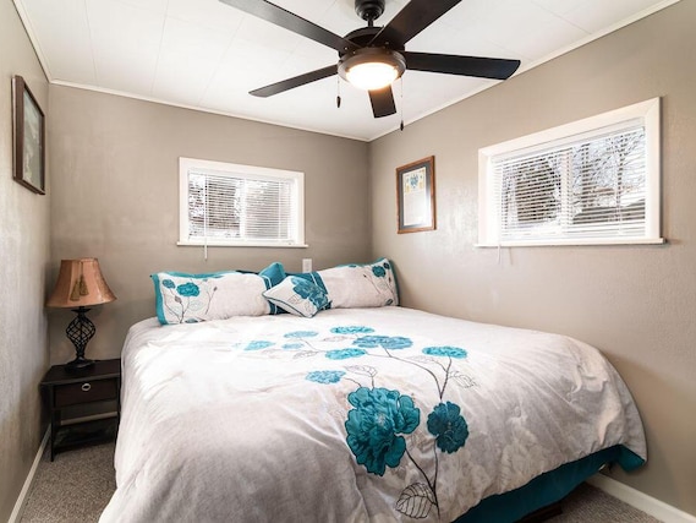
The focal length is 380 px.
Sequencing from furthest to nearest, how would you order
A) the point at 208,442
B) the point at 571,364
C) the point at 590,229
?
the point at 590,229 → the point at 571,364 → the point at 208,442

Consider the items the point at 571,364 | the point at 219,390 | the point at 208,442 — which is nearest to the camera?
the point at 208,442

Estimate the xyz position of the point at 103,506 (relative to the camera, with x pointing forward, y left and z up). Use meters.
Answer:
(1.84, 1.20, -1.20)

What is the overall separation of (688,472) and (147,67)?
3.69 meters

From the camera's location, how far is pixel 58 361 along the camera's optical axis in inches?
102

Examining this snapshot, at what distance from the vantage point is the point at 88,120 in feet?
8.83

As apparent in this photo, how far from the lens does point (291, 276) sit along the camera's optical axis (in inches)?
119

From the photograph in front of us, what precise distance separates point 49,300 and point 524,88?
10.8ft

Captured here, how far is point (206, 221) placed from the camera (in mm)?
3148

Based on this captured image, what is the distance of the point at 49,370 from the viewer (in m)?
2.46

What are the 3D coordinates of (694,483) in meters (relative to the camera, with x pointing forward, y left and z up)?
(1.75, -1.59, -1.02)

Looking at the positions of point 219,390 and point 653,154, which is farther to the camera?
point 653,154

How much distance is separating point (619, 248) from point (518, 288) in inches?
25.1

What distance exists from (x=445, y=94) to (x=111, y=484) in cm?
325

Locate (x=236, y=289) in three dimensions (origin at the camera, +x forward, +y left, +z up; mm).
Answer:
(2755, 814, -205)

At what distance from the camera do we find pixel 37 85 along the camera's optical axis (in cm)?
227

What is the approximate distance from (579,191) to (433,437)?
1746mm

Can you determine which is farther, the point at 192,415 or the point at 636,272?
the point at 636,272

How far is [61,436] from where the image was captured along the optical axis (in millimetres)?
2509

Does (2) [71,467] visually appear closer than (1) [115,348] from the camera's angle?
Yes

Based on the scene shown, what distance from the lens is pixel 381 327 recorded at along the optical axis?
2.34 meters

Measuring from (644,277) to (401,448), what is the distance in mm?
1567

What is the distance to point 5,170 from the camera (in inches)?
64.5
